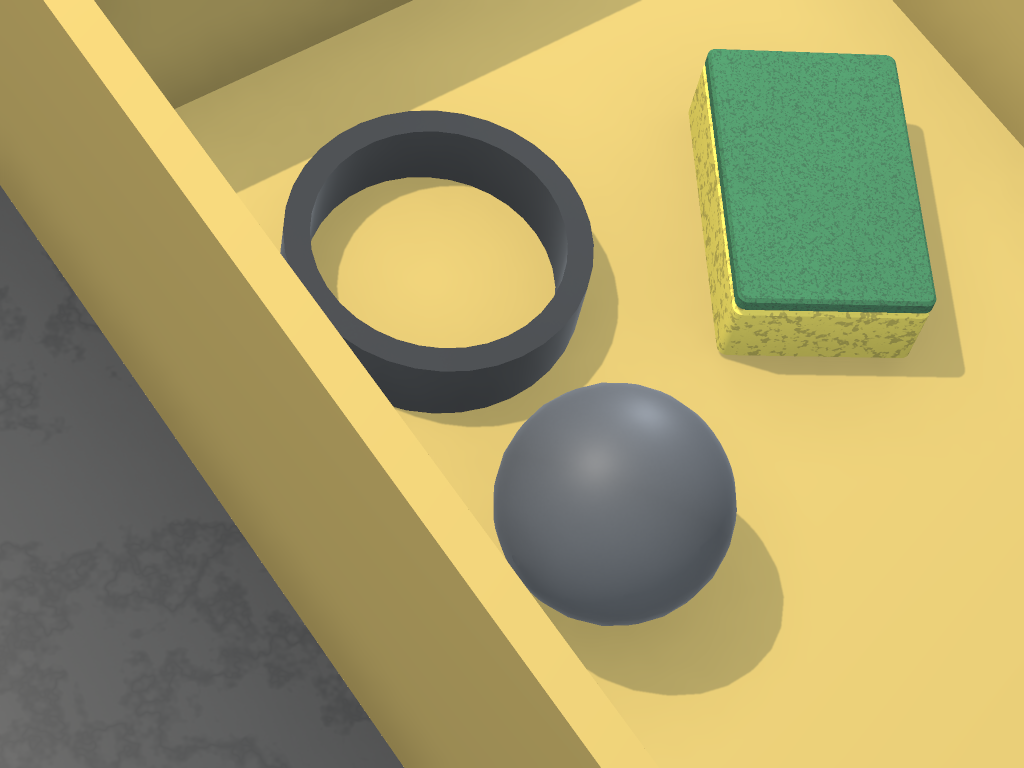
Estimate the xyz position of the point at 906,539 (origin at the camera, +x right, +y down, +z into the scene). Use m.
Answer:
(0.115, 0.045, 0.760)

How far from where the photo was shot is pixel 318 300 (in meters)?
0.745

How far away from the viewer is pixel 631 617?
0.700 metres

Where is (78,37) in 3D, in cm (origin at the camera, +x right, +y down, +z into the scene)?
(-11.1, -8.9, 66.5)

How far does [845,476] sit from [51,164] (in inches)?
9.73

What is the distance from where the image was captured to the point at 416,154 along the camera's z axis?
79.0 centimetres

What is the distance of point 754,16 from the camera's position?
0.853 m

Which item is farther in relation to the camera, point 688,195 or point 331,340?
point 688,195

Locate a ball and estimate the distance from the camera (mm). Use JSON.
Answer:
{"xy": [614, 504], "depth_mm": 681}

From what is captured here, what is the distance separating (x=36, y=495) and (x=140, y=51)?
0.135 meters

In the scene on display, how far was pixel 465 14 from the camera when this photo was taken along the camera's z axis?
0.836 meters

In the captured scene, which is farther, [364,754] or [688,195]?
[688,195]

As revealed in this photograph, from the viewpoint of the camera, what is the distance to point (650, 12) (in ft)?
2.780

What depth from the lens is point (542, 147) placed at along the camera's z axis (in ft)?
2.669

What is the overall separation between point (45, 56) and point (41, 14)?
16mm

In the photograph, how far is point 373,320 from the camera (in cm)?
77.3

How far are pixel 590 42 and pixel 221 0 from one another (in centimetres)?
13.0
